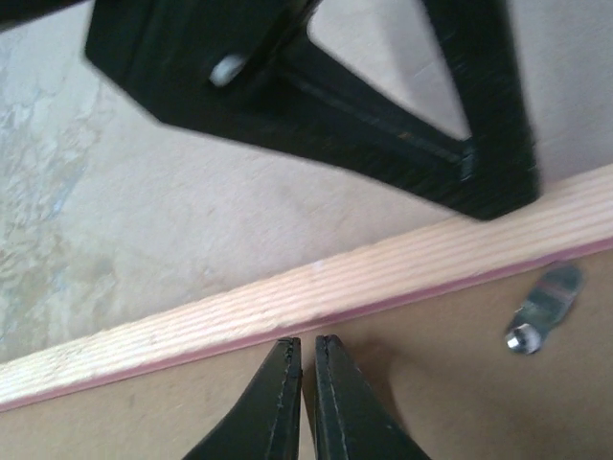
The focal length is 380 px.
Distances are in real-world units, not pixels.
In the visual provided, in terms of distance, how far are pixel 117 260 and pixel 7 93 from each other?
23.9cm

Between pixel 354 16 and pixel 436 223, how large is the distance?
0.11 meters

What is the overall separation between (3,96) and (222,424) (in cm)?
36.2

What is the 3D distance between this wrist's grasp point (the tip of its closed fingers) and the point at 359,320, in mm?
17

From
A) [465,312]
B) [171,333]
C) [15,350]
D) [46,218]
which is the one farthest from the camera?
[46,218]

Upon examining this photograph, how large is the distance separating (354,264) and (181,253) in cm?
7.7

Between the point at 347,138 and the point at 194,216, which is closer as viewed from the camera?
the point at 347,138

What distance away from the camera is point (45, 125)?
246mm

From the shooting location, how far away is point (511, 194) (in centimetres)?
7.5

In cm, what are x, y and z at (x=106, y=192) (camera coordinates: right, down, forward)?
(-10.0, -1.8, 18.7)

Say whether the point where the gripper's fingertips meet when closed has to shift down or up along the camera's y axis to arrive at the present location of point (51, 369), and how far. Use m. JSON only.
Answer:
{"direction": "down", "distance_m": 0.021}

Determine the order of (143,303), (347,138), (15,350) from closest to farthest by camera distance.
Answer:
(347,138), (143,303), (15,350)

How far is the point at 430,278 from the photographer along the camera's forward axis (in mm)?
91

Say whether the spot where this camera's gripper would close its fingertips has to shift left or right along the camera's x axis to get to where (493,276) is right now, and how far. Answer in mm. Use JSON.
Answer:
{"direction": "right", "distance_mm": 44}

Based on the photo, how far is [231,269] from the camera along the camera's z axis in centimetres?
13.5

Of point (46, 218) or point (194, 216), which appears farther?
point (46, 218)

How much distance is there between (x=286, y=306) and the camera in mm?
107

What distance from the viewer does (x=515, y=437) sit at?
78 millimetres

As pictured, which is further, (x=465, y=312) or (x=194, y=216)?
(x=194, y=216)

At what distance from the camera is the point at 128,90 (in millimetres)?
66

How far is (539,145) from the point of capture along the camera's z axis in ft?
0.35

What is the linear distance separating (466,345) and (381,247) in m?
0.03

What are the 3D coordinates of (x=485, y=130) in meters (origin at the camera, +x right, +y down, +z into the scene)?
(0.031, -0.017, 0.064)

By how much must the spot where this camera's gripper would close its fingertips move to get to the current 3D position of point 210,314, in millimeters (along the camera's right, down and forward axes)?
(-31, -6, 22)

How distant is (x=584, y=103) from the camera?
0.343 feet

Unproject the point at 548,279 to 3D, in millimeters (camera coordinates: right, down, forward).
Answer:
(55, 12, 85)

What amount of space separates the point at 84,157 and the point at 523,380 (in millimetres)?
227
